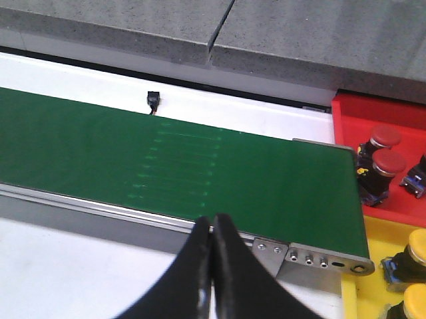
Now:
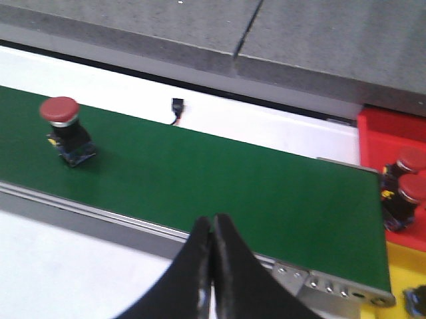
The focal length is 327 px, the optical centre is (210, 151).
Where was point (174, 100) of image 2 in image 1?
[149, 93]
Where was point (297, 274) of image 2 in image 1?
[277, 248]
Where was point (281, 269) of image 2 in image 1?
[261, 245]
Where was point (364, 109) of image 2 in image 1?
[338, 94]
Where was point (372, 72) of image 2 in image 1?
[343, 57]
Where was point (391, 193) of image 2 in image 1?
[365, 170]
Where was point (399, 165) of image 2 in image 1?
[373, 142]
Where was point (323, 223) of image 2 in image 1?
[301, 199]
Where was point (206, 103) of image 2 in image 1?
[183, 95]
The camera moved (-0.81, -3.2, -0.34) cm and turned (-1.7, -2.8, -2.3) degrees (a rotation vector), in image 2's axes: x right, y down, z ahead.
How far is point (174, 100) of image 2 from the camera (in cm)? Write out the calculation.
In image 1: (149, 93)
Lens distortion: small
With the camera's turn undone = (149, 93) rotated by (1.7, 2.8, 2.3) degrees = (168, 81)
Disparity in y = 81 - 100 = -19 px
Pixels from centre = 81 - 151 = -70 px
Depth = (focal length * move down - pixels from centre * move ahead) / disparity = (327 * (-3.2) - (-70) * (-0.34)) / (-19) = (-1046.4 - 23.8) / (-19) = -1070.2 / (-19) = 56.3 cm
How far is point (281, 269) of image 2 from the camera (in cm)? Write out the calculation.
In image 1: (261, 245)
Lens distortion: small
With the camera's turn undone = (261, 245) rotated by (1.7, 2.8, 2.3) degrees = (273, 238)
Disparity in y = 238 - 269 = -31 px
Pixels from centre = 238 - 151 = 87 px
Depth = (focal length * move down - pixels from centre * move ahead) / disparity = (327 * (-3.2) - 87 * (-0.34)) / (-31) = (-1046.4 - (-29.58)) / (-31) = -1016.82 / (-31) = 32.8 cm
